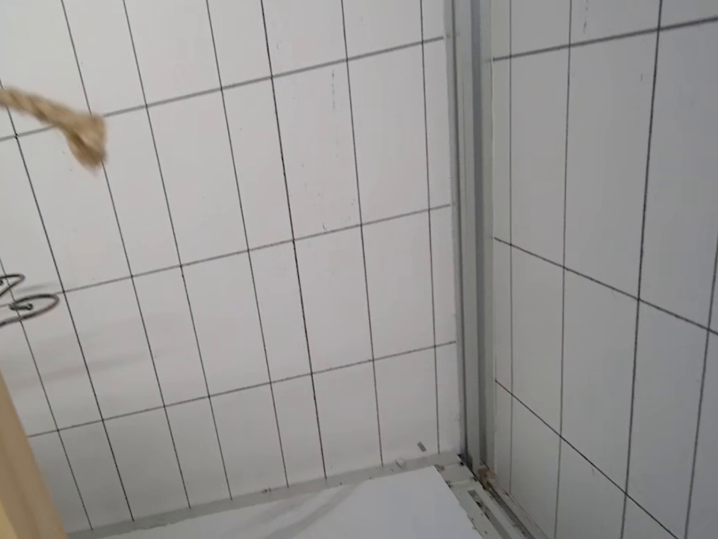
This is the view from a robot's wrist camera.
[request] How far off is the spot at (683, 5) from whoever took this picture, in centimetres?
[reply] 34.2 cm
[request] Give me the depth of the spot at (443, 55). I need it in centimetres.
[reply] 55.3 cm
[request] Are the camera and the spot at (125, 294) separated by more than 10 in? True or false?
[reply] true
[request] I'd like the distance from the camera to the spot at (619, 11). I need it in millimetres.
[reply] 382 mm
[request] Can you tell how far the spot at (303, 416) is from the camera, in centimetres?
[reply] 61.2 cm
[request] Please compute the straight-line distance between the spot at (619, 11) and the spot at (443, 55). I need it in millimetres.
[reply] 194 mm
